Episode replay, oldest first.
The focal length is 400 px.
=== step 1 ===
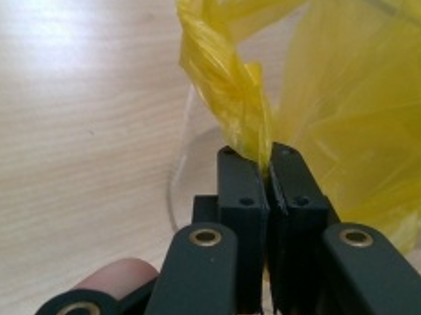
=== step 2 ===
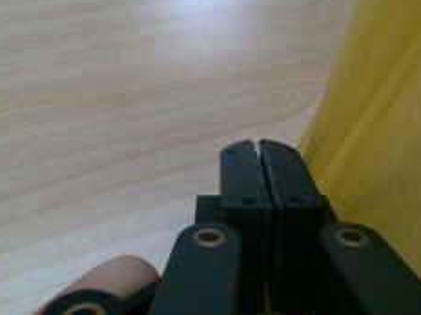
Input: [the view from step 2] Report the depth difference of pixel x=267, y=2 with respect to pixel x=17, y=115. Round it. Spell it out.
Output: Three centimetres.
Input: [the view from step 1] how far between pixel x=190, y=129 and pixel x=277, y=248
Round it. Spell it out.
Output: Nineteen centimetres.
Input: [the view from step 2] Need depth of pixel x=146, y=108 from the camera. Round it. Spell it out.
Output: Fourteen centimetres.
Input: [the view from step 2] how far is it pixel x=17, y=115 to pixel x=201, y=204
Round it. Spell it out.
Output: Eight centimetres.
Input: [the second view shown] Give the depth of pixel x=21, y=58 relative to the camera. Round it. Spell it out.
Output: Fifteen centimetres.
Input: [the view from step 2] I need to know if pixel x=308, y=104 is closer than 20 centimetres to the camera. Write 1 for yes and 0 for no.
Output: 1
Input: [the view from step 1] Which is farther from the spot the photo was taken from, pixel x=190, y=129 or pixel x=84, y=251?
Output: Pixel x=190, y=129.
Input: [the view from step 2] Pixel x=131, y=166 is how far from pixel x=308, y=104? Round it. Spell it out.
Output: Six centimetres.
